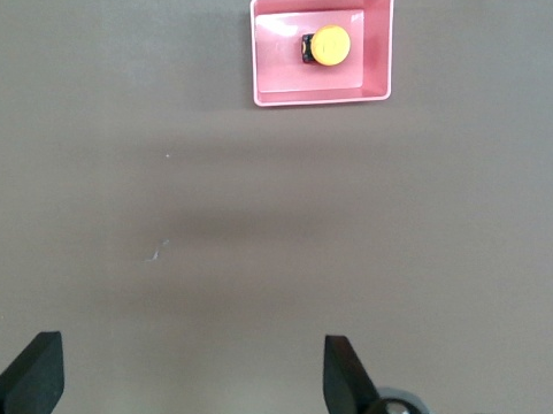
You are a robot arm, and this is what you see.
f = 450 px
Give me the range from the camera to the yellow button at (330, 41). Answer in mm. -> That's 442 millimeters.
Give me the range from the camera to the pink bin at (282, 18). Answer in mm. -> That's 513 millimeters.
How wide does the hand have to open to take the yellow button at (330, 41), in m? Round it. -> It measures about 0.04 meters.
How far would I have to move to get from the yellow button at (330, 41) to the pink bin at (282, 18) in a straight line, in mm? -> ~95 millimeters
